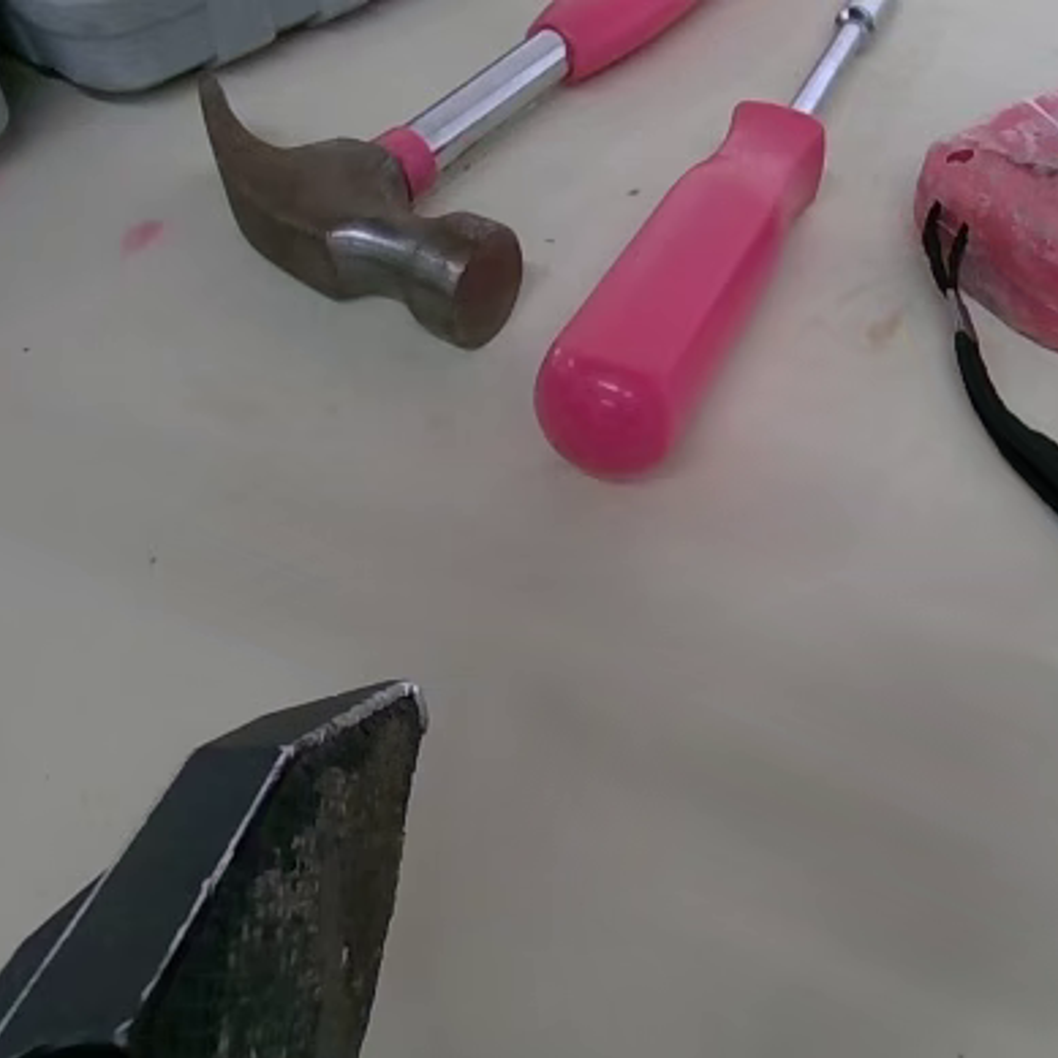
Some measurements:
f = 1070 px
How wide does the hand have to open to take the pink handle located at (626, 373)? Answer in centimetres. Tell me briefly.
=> Somewhere near 2.1 centimeters.
